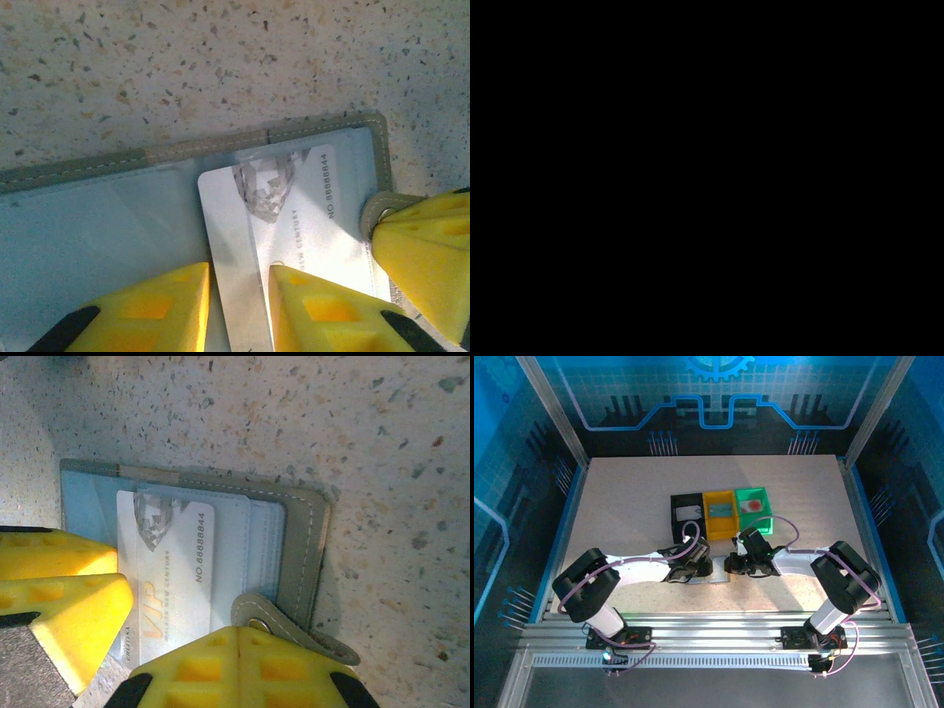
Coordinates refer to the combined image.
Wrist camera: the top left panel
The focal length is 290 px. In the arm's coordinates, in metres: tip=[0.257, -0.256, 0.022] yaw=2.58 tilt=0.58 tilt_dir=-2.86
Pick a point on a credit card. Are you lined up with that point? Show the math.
Credit card: pixel (294, 212)
Where the gripper would land: (226, 268)
Gap right in the image ≈ 0.027 m
Gap up in the image ≈ 0.018 m
Image right, in the arm's axes = (cos(yaw), sin(yaw)) = (cos(2.58), sin(2.58)) = (-0.846, 0.533)
Image up, in the arm's axes = (-sin(yaw), cos(yaw)) = (-0.533, -0.846)
Move = gap right * image right + gap up * image up = 0.027 * (-0.846, 0.533) + 0.018 * (-0.533, -0.846) = (-0.032, -0.001) m
Target = tip + move = (0.257, -0.256) + (-0.032, -0.001) = (0.225, -0.257) m
Length of the move = sqrt((-0.032)^2 + (-0.001)^2) = 0.032 m
Lined up (within 0.02 m)? 0.032 >= 0.02, so no
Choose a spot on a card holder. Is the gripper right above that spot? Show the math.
Card holder: pixel (95, 227)
Where the gripper would land: (226, 268)
Gap right in the image ≈ -0.042 m
Gap up in the image ≈ 0.018 m
Image right, in the arm's axes = (cos(yaw), sin(yaw)) = (cos(2.58), sin(2.58)) = (-0.846, 0.533)
Image up, in the arm's axes = (-sin(yaw), cos(yaw)) = (-0.533, -0.846)
Move = gap right * image right + gap up * image up = -0.042 * (-0.846, 0.533) + 0.018 * (-0.533, -0.846) = (0.026, -0.038) m
Target = tip + move = (0.257, -0.256) + (0.026, -0.038) = (0.283, -0.294) m
Length of the move = sqrt(0.026^2 + (-0.038)^2) = 0.046 m
Lined up (within 0.02 m)? 0.046 >= 0.02, so no
